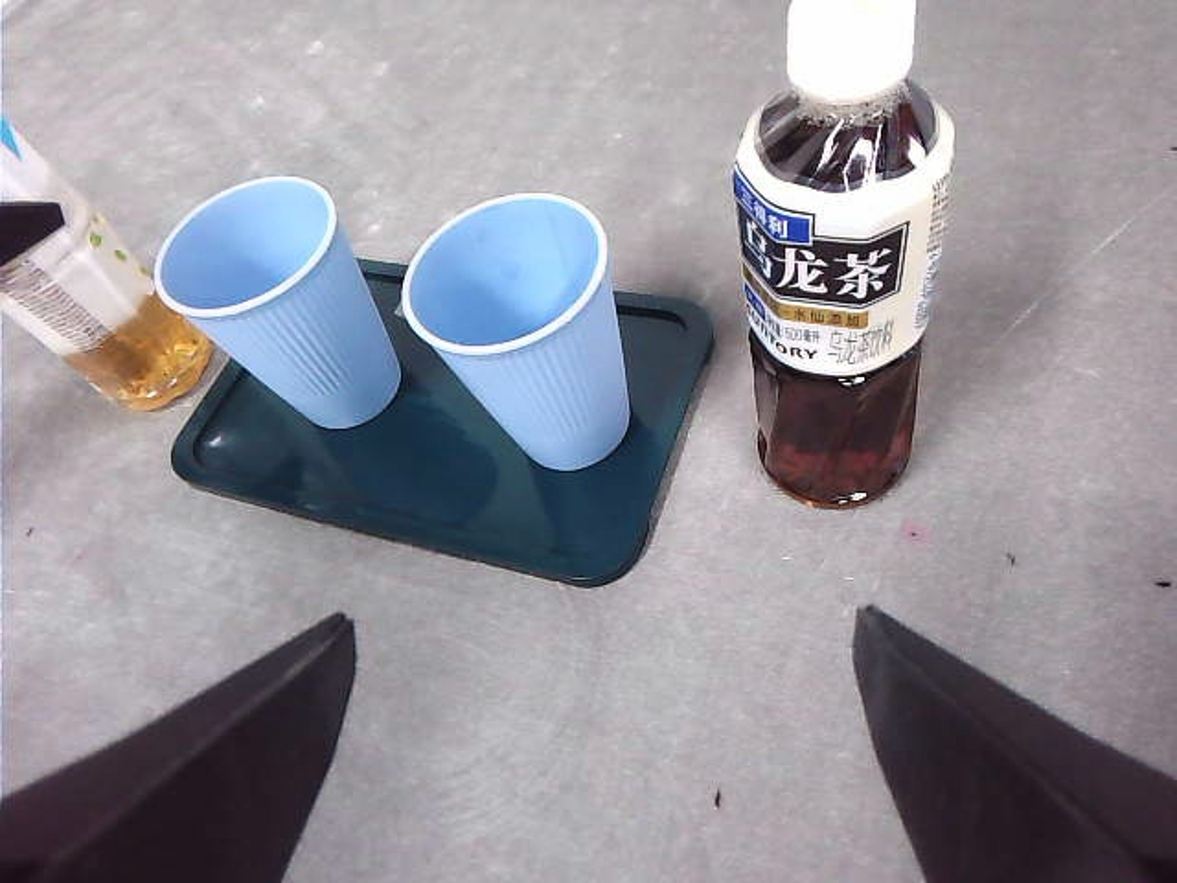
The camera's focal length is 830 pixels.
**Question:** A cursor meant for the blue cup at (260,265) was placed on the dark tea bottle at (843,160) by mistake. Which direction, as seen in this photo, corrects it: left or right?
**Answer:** Left

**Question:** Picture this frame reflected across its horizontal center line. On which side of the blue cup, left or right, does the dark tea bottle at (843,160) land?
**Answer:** Right

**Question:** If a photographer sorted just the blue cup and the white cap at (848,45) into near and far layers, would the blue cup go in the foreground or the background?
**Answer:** The background

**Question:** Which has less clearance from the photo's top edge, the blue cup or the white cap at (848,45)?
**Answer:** The white cap

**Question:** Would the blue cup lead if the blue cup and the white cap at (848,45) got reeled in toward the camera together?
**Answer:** No

